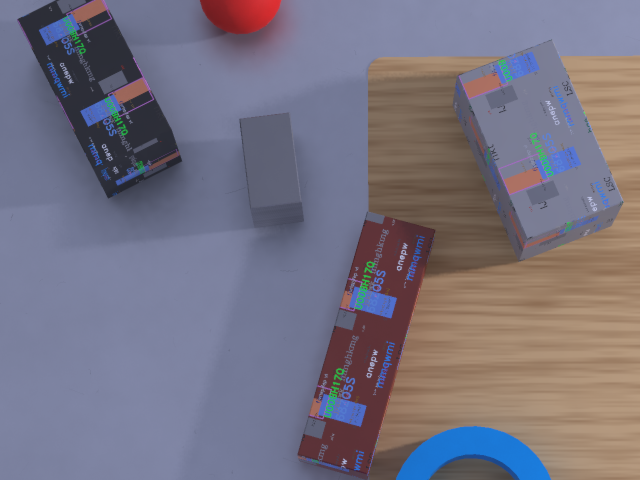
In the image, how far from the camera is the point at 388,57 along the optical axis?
59.25 inches

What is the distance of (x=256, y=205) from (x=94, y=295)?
5.65 inches

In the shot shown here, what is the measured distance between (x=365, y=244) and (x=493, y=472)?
0.184 meters

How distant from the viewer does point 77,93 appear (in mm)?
1415

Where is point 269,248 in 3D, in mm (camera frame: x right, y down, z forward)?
(-37, 6, 1476)

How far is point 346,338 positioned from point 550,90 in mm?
224

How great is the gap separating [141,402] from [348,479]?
0.517 ft

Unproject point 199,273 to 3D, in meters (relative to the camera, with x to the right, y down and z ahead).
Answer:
(-0.087, 0.024, 1.473)

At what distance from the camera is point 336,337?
1420 millimetres

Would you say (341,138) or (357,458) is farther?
(341,138)

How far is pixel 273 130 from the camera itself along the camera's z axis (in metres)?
1.433

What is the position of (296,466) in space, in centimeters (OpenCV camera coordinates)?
(-1.7, 16.0, 144.0)

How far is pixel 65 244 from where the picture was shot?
1479 millimetres

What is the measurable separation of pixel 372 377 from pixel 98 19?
31.6cm

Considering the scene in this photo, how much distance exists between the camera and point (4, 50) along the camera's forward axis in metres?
1.514

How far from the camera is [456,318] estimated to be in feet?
4.791

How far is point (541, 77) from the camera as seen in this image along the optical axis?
1.422 meters

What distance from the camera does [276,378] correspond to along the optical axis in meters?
1.454

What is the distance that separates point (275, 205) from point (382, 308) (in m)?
0.104
